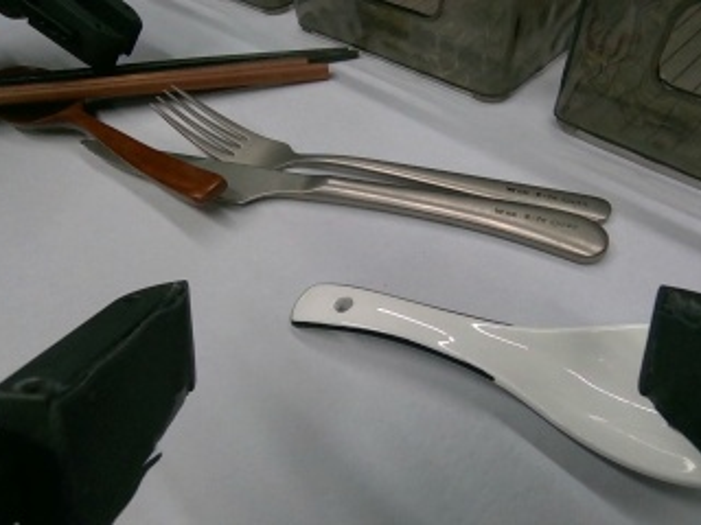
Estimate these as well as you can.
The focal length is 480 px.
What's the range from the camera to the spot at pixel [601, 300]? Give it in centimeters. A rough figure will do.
Approximately 15 centimeters.

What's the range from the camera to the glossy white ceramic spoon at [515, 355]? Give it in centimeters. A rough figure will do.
Approximately 14 centimeters.

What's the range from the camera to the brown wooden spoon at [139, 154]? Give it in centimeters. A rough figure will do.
Approximately 21 centimeters.

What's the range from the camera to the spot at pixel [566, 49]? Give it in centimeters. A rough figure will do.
Approximately 24 centimeters.

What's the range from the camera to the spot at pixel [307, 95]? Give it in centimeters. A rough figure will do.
Approximately 24 centimeters.

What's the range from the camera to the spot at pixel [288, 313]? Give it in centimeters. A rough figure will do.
Approximately 16 centimeters.

